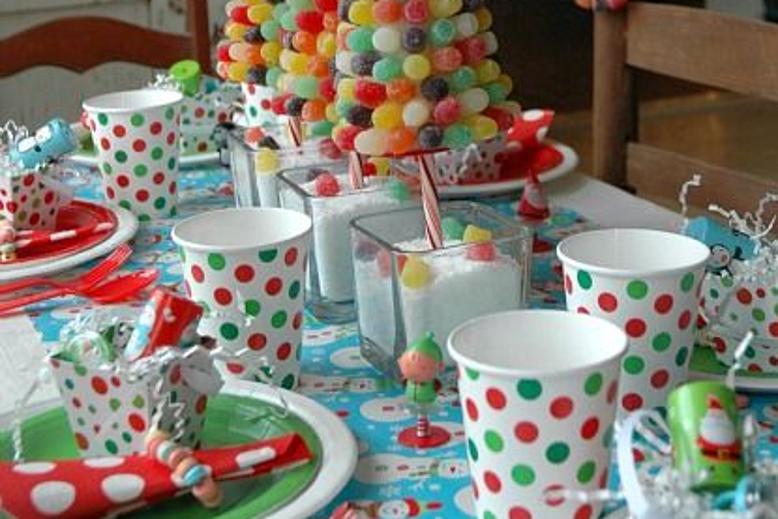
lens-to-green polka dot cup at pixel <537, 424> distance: 100.9 centimeters
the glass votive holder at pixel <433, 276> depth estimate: 119.3 centimeters
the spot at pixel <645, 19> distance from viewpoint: 177.5 centimeters
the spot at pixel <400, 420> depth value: 116.3 centimeters
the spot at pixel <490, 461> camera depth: 102.1 centimeters
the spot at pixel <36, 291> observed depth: 137.7 centimeters
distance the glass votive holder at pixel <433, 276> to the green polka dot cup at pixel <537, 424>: 19.7 centimeters
